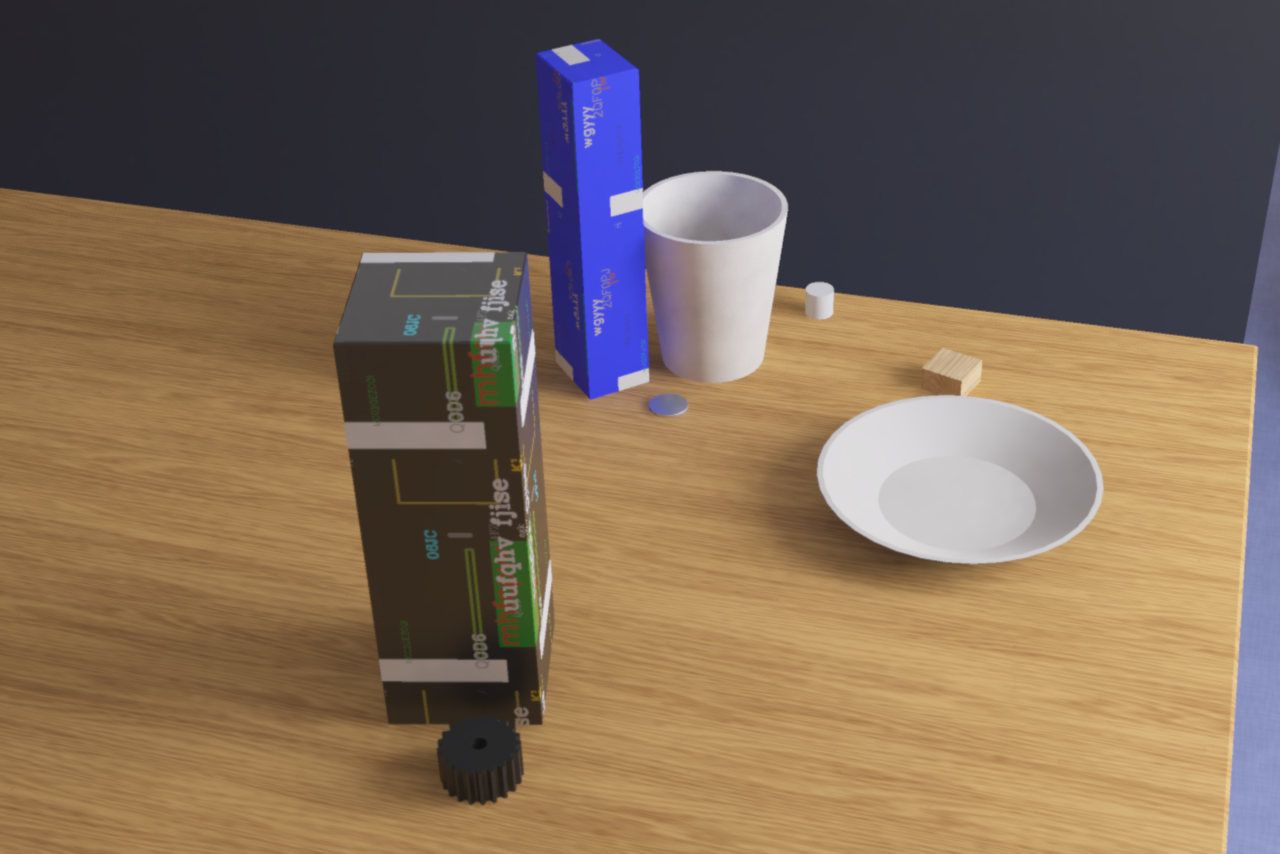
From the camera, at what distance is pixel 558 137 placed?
100.9 centimetres

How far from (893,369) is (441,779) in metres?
0.402

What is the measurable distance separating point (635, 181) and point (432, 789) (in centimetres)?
35.9

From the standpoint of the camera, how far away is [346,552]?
38.37 inches

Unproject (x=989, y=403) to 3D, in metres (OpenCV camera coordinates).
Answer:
(0.192, -0.013, 1.030)

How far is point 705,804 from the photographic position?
0.822 m

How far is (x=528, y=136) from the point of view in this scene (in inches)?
62.56

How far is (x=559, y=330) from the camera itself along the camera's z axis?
1095mm

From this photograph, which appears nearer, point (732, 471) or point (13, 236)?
point (732, 471)

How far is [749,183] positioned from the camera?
109.0 centimetres

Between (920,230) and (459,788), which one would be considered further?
(920,230)

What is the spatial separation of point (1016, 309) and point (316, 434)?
0.696 m

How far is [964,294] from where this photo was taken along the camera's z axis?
155.2cm

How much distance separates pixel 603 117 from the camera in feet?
3.245

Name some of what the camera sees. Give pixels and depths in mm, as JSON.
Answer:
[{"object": "coin", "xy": [668, 405], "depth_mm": 1073}]

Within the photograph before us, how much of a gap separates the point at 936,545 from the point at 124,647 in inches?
16.06

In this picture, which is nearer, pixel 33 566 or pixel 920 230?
pixel 33 566

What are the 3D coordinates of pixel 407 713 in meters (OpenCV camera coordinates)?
(-0.107, 0.132, 0.863)
